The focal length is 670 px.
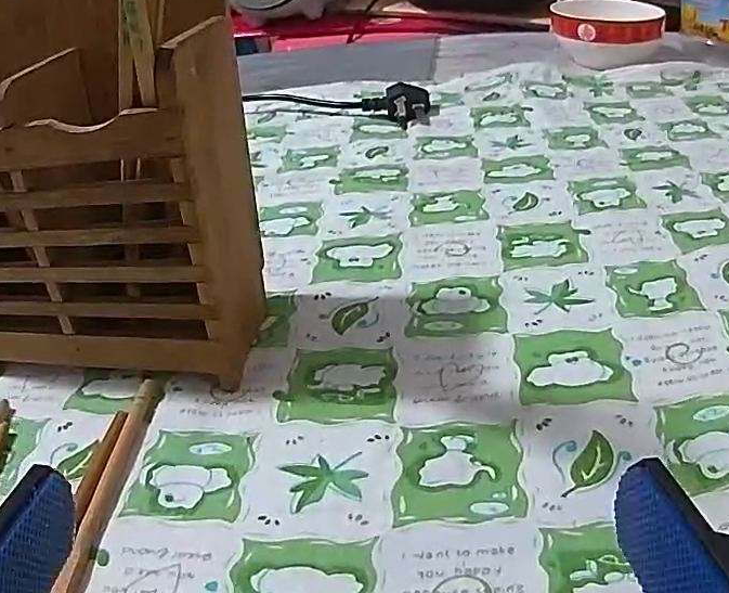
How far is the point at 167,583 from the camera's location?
19.0 cm

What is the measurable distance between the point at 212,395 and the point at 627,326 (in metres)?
0.176

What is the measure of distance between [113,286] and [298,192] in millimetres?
180

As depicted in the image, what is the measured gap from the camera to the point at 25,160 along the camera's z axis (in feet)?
0.729

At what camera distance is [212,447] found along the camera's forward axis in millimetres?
241

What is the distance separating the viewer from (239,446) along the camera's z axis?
240 mm

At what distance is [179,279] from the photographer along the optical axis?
0.793 ft

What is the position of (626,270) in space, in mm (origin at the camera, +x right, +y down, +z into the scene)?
(126, -12, 305)

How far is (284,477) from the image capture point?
22.4 cm

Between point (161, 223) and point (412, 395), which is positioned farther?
point (412, 395)

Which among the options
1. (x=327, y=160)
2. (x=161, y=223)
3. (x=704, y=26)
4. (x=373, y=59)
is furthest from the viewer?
(x=373, y=59)

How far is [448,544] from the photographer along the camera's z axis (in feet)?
0.639

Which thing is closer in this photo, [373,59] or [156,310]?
[156,310]

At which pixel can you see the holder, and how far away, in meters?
(86, 239), 0.237 meters

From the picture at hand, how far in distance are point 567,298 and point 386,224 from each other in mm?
116

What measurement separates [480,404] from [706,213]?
0.202 metres

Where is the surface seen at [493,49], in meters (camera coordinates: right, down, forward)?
(0.145, -0.275, 0.701)

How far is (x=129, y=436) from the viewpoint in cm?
24.3
